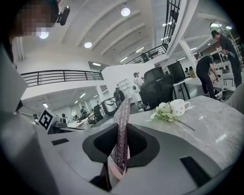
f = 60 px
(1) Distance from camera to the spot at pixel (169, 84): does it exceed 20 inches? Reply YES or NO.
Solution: YES
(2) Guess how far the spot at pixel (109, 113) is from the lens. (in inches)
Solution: Close to 141.3 inches.
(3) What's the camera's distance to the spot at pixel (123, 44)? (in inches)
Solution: That's 154.4 inches.
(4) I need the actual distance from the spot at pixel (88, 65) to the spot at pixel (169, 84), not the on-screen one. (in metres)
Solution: Around 5.066 metres, point to point.
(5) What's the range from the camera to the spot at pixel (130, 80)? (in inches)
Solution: 144.4 inches, roughly.
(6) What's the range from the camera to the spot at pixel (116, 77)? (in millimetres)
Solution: The depth is 3981 millimetres.
